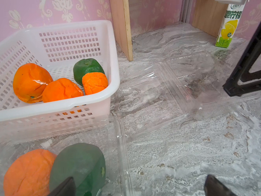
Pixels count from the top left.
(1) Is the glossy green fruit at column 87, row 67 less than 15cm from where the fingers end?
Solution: No.
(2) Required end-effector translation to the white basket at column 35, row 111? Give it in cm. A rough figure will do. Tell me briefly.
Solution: Shift 12cm left, 1cm up and 7cm forward.
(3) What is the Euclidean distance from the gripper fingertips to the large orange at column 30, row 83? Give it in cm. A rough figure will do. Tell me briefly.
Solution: 30cm.
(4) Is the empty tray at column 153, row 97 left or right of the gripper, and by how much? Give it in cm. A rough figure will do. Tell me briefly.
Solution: 3cm right, approximately.
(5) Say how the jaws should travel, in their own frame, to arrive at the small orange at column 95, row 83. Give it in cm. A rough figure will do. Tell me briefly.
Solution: Move 9cm left, 1cm up and 19cm forward.
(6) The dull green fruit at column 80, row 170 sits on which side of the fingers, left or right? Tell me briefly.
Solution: From what I can see, left.
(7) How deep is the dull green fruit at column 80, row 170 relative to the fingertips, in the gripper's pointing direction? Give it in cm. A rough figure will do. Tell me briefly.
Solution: 4cm more.
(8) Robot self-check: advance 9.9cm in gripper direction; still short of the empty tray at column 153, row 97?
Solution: Yes.
